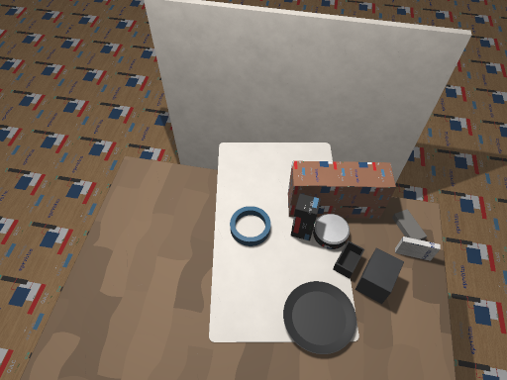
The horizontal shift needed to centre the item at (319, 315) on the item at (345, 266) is 6 in.
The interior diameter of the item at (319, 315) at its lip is 6 in.
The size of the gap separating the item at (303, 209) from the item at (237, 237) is 2 in.
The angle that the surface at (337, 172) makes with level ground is 0 deg.
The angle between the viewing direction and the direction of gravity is 35 deg.
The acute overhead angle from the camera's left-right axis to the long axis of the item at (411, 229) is 68 deg.
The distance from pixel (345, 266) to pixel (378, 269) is 4 in.
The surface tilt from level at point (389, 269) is 0 deg.
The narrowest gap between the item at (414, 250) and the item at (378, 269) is 2 in.
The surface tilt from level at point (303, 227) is 90 deg.
